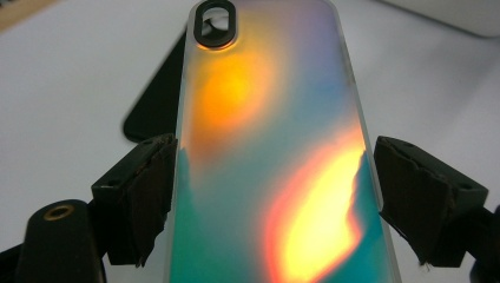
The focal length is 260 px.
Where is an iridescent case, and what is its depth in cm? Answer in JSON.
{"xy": [276, 222], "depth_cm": 7.9}
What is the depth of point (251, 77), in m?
0.097
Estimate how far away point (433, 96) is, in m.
0.187
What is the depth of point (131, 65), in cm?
22.5
